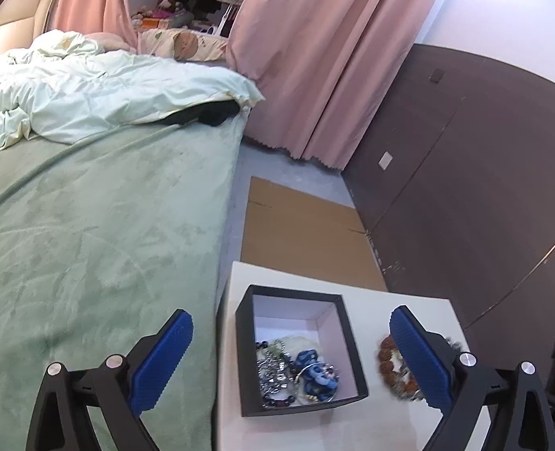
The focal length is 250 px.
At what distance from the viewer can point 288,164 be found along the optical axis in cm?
168.2

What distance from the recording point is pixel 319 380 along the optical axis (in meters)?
0.205

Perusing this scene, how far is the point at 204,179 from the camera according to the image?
443 mm

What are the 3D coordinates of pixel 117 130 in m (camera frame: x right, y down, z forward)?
(-0.361, -0.214, 0.444)

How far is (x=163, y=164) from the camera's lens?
0.424 metres

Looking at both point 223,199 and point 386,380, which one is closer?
point 386,380

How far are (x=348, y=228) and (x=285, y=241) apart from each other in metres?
0.446

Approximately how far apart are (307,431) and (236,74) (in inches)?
34.17

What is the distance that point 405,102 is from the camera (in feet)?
4.083

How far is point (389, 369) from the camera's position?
0.842 ft

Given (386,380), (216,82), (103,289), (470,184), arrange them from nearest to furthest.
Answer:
(103,289), (386,380), (216,82), (470,184)

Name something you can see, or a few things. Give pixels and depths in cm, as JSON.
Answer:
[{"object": "green-covered bed", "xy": [90, 223], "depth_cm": 26.7}, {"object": "flat cardboard sheet", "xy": [304, 223], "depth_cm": 124.0}, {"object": "white table", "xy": [332, 442], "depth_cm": 17.9}, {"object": "box", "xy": [247, 349], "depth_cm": 19.2}, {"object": "dark panelled wall", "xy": [494, 162], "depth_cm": 64.1}]

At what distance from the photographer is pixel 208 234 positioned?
1.143 feet

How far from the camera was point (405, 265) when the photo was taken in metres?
1.020

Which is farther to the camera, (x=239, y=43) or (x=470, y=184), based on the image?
(x=239, y=43)

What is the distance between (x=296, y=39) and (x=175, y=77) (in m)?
0.976

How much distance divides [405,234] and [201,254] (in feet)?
3.386

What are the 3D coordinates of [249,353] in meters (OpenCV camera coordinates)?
(-0.024, 0.105, 0.185)
